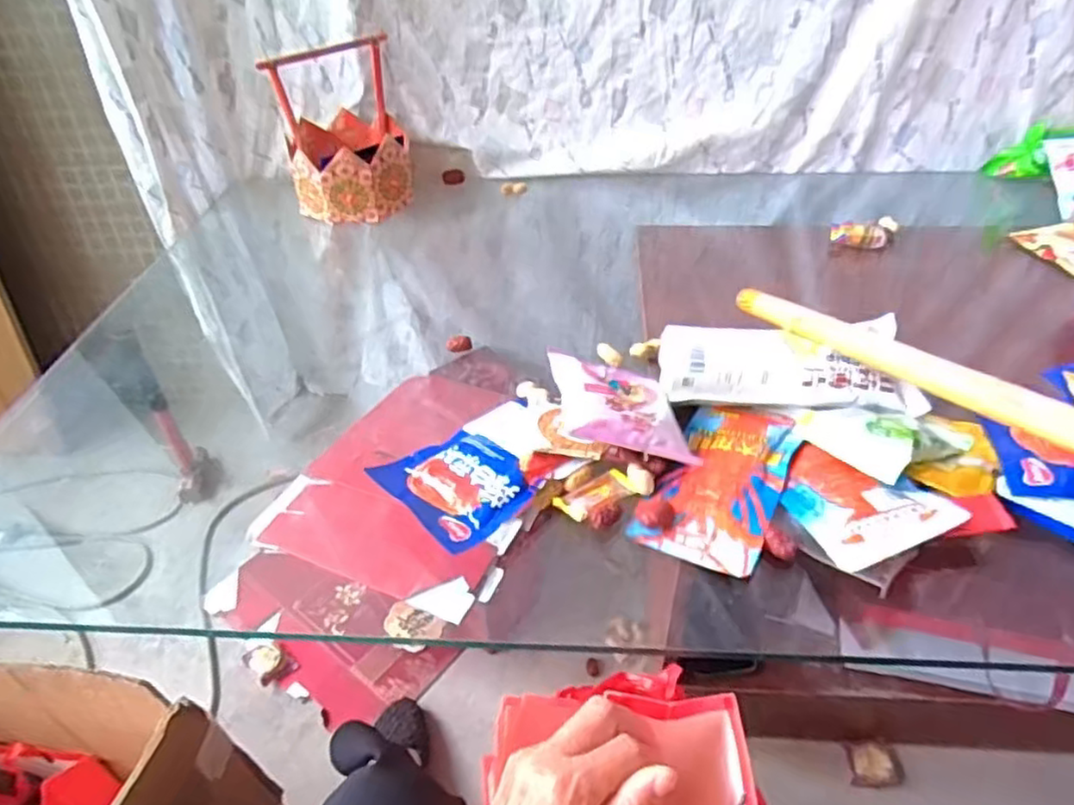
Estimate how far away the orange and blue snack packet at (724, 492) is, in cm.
56.4
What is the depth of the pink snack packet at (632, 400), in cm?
59.5
